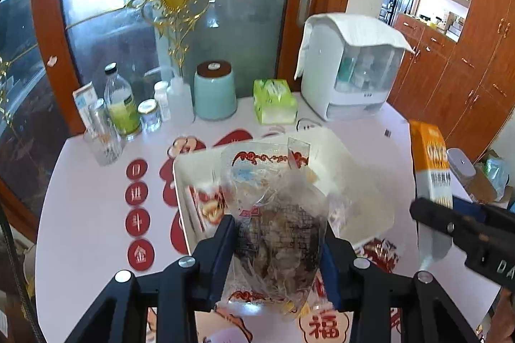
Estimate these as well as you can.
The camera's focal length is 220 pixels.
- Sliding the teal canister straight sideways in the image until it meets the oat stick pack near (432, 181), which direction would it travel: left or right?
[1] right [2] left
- [1] right
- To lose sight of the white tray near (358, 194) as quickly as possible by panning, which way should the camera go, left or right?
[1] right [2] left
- [2] left
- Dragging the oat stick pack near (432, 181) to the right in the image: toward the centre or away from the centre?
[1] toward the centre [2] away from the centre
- [2] away from the centre
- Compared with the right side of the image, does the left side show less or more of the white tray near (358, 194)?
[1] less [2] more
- [1] less
